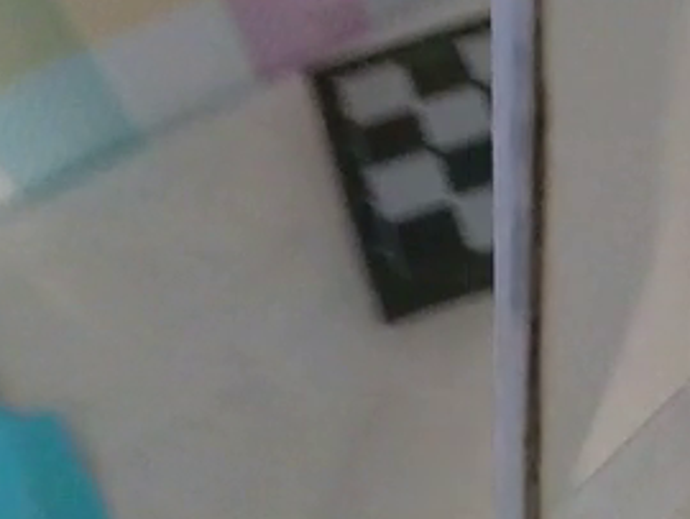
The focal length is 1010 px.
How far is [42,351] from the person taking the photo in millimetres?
626

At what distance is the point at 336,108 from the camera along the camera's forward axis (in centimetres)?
63.0

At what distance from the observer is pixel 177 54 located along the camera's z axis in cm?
68.3

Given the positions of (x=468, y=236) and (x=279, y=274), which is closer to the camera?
(x=468, y=236)

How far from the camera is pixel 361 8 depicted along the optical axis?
0.714 meters

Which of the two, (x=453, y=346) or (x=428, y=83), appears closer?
(x=453, y=346)

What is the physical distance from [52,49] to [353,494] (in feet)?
1.084

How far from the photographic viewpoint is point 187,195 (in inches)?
26.52

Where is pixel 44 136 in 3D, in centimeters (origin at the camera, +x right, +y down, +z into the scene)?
(-18.8, -7.7, 68.5)

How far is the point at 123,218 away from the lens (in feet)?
2.213

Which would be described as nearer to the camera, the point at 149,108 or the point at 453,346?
the point at 453,346

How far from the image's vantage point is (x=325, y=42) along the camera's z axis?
0.721 metres

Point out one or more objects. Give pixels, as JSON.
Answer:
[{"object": "paper box", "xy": [609, 75]}]

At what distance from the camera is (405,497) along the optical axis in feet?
1.676

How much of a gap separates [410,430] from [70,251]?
0.263 metres

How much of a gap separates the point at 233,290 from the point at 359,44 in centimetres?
21.4

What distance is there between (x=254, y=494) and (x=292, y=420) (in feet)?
0.148

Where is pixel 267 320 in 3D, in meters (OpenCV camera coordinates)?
(-0.043, 0.036, 0.599)
